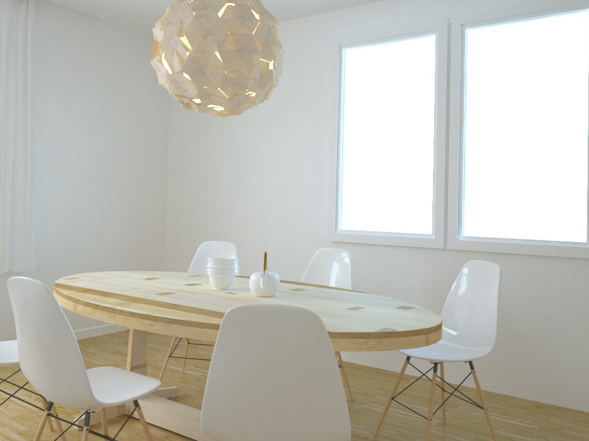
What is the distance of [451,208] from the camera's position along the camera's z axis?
12.3 feet

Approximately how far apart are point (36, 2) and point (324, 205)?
2748mm

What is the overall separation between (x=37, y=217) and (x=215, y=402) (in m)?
3.36

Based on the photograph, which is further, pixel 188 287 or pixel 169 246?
pixel 169 246

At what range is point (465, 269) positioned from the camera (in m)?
3.03

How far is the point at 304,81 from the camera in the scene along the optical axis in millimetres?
4501

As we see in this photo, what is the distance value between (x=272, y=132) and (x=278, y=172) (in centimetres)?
34

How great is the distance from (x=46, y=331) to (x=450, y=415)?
230cm

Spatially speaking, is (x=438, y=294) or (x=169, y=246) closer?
(x=438, y=294)

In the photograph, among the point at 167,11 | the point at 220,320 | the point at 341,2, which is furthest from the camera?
the point at 341,2

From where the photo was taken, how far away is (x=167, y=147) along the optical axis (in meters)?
5.43

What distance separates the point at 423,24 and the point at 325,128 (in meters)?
1.07

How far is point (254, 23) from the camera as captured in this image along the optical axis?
247cm

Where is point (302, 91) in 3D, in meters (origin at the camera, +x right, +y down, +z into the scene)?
(0.06, -1.05, 4.52)

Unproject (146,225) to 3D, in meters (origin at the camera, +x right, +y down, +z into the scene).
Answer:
(-1.38, 0.05, 5.28)

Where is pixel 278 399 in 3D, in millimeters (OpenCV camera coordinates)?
(-44, 484, 1551)

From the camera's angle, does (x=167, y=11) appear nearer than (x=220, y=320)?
No

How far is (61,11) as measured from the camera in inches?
176

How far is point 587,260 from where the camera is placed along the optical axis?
333 cm

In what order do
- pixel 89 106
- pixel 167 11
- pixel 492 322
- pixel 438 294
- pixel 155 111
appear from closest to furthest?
1. pixel 167 11
2. pixel 492 322
3. pixel 438 294
4. pixel 89 106
5. pixel 155 111

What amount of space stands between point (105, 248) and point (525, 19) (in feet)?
12.3

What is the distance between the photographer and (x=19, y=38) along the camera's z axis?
13.6 feet

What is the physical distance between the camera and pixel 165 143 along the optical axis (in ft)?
17.8
